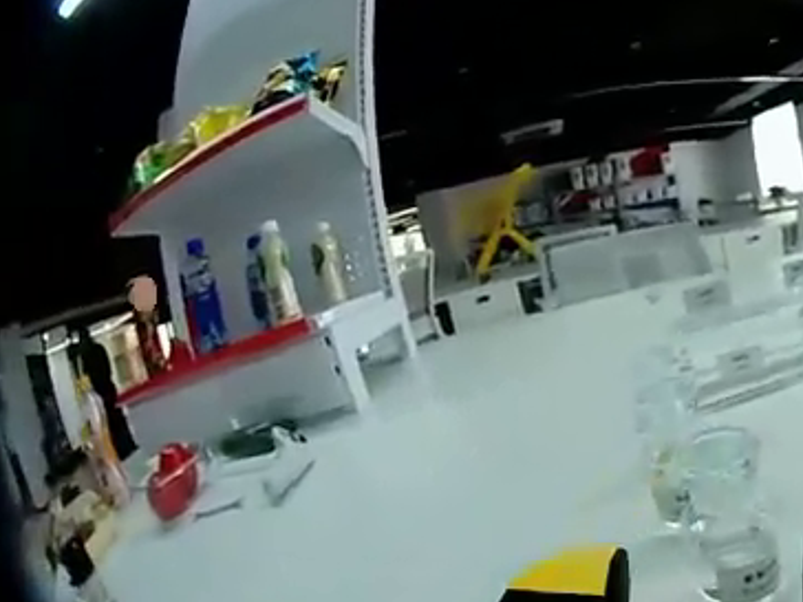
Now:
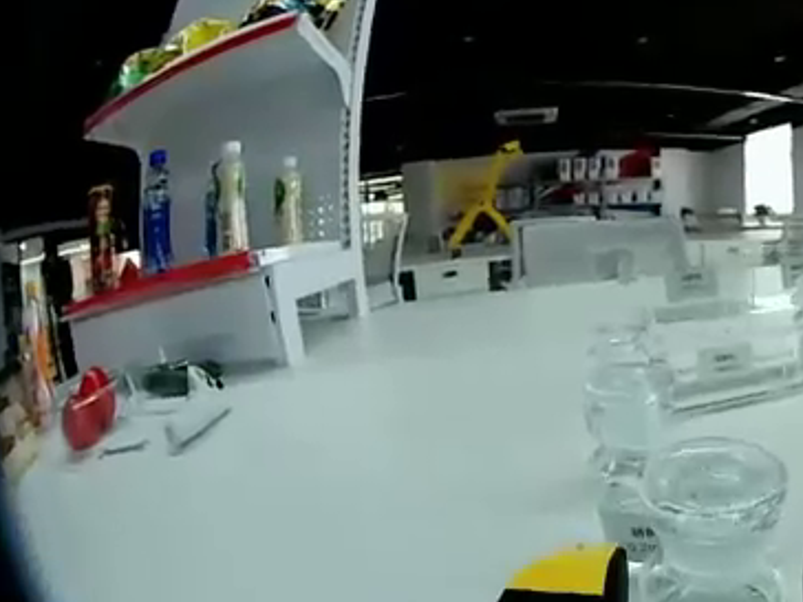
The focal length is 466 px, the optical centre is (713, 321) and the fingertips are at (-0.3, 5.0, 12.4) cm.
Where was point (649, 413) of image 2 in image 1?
[678, 416]
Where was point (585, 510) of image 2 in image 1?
[638, 494]
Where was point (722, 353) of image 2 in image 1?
[737, 355]
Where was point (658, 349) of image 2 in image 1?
[684, 358]
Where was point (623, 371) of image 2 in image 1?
[657, 387]
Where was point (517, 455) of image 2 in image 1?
[580, 459]
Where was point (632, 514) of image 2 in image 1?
[674, 488]
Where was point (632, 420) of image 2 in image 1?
[667, 423]
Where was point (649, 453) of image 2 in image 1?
[683, 442]
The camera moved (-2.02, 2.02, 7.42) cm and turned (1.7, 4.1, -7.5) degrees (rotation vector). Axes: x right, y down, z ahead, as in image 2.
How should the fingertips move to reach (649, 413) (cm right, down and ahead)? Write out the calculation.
Match in image 1: (678, 416)
Lens distortion: small
With the camera's turn undone = (678, 416) rotated by (-1.7, -4.1, 7.5) degrees = (631, 424)
Disparity in x = 631 - 649 = -18 px
Pixels from centre = 631 - 713 = -82 px
Depth = (focal length * move right - pixels from centre * move ahead) / disparity = (466 * (-2.02) - (-82) * 7.42) / (-18) = (-941.32 - (-608.44)) / (-18) = -332.88 / (-18) = 18.5 cm
Right of the camera = (x - centre x) * depth / focal length = (649 - 713) * 18.5 / 466 = -2.5 cm
Down from the camera = (y - centre y) * depth / focal length = (413 - 321) * 18.5 / 466 = 3.7 cm
From the fingertips = (right, down, depth) - fingertips = (-2.5, 3.7, 18.5) - (-0.3, 5.0, 12.4) = (-2.2, -1.3, 6.1) cm
Is that point where the fingertips would close? no
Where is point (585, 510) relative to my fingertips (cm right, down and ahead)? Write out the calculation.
Match in image 1: (638, 494)
Lens distortion: too large to triangulate
Estimated depth: about 24.0 cm
Right of the camera: about -7.2 cm
Down from the camera: about 10.7 cm
From the fingertips = (right, down, depth) - fingertips = (-7.2, 10.7, 24.0) - (-0.3, 5.0, 12.4) = (-6.9, 5.7, 11.6) cm
Is that point where the fingertips would close? no
